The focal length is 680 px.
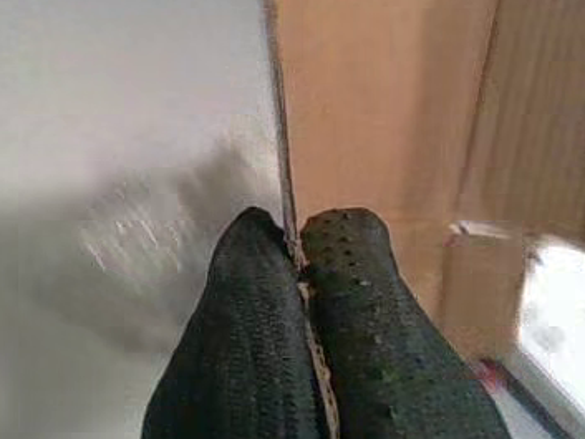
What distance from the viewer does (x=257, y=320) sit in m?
0.068

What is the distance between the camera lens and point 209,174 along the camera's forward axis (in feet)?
1.005

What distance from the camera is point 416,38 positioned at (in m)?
0.196

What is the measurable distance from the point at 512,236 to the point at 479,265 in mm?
14

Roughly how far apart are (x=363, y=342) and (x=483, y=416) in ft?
0.042

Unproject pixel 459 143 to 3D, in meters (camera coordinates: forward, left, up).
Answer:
(0.222, -0.054, 0.025)

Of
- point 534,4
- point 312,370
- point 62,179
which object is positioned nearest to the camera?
point 312,370

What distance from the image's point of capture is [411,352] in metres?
0.068

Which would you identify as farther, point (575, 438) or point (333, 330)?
point (575, 438)

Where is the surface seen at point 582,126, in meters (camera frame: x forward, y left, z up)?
(0.217, -0.090, 0.029)

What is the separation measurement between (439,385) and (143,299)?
213mm

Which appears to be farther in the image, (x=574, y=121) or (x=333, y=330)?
(x=574, y=121)

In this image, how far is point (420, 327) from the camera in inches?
2.82

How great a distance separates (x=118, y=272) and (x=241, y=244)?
0.190 metres

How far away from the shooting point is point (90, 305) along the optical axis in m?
0.252

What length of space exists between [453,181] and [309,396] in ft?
0.559

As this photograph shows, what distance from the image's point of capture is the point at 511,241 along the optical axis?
0.738 feet

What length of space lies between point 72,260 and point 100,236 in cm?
1.5

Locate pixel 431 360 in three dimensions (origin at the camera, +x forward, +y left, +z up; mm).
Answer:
(67, -13, -14)

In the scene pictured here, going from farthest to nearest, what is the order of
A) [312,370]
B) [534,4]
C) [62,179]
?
1. [62,179]
2. [534,4]
3. [312,370]

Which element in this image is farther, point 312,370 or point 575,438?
point 575,438

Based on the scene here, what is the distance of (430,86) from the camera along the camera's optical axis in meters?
0.207

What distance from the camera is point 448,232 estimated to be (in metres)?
0.226
